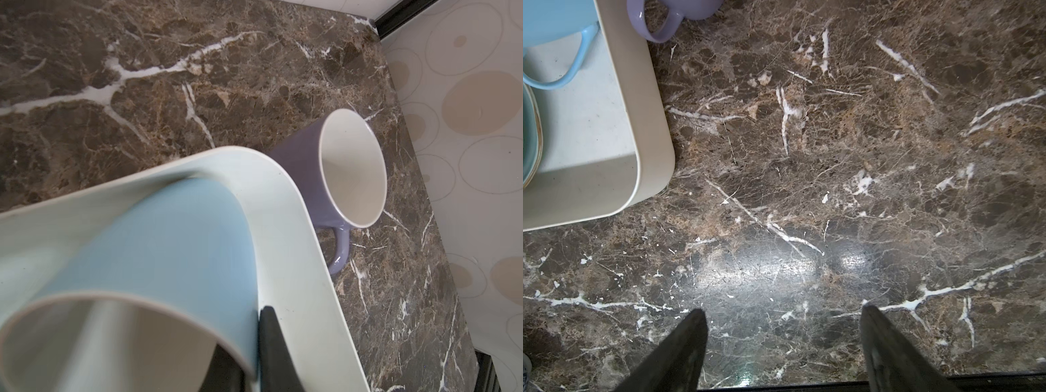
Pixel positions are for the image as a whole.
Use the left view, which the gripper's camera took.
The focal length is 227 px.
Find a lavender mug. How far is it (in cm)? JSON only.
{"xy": [348, 170], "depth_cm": 21.5}
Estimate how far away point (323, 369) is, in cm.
18.2
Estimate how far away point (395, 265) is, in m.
0.35
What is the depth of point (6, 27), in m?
0.14
